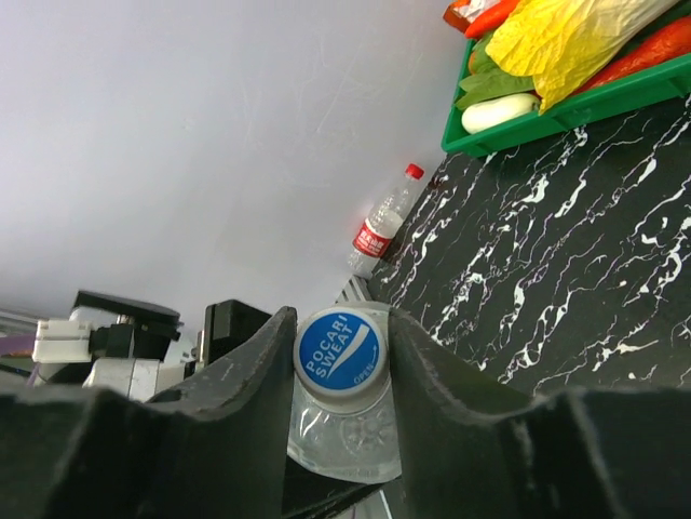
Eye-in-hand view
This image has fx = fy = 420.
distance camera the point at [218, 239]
78.5 centimeters.

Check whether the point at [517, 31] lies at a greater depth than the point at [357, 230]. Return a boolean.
False

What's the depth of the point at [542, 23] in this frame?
42.7 centimeters.

